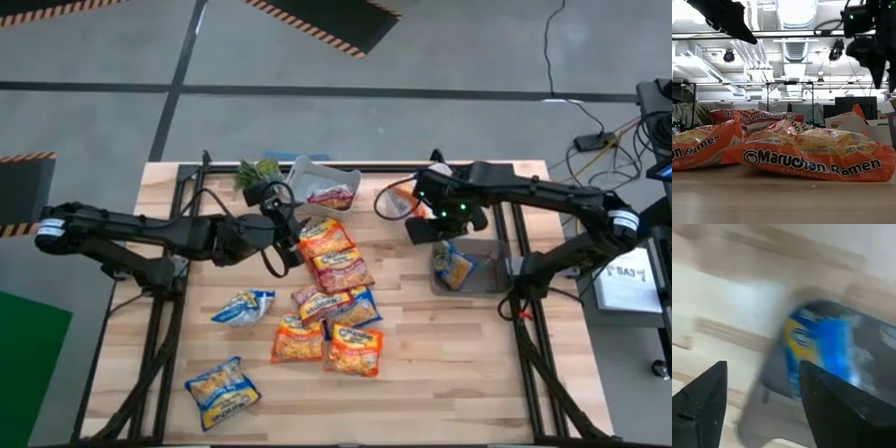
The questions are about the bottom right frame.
Prompt: Check whether point <857, 240> lies at a greater depth than point <794, 385>.
Response: no

Prompt: Check whether the blue-yellow packet at <817, 352> lies at a greater depth than point <847, 399>.
Response: yes

Prompt: Check whether point <727, 358> lies at a greater depth than point <836, 428>.
Response: yes

Prompt: Estimate how far from the lens point <761, 330> is.
Response: about 24.3 cm

Prompt: Checking: how far is point <862, 338> from my camera right now?
Response: about 24.2 cm

Prompt: Distance between point <794, 385> and the blue-yellow packet at <817, 352> please
Response: about 5.2 cm

